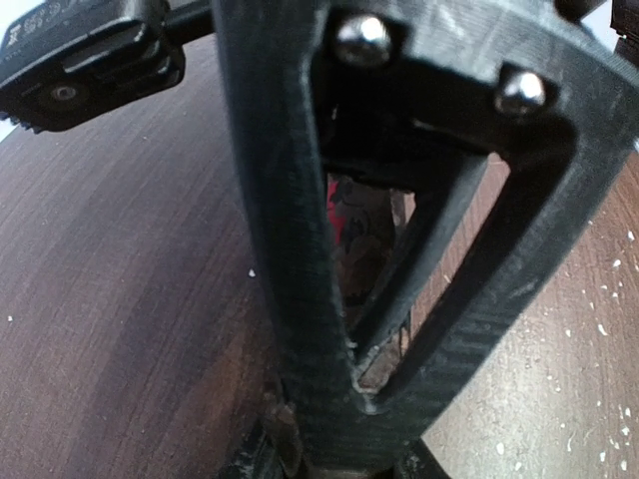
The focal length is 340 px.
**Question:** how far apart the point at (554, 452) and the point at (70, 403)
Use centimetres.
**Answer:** 19.6 centimeters

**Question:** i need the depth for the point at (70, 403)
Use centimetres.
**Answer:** 10.6 centimeters

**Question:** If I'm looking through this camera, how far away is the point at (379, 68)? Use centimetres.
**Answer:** 3.5 centimeters

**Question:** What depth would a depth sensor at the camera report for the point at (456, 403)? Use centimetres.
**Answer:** 10.6 centimeters

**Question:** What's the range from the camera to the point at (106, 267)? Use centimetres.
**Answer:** 14.9 centimeters

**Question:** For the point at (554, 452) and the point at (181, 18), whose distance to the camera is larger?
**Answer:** the point at (554, 452)

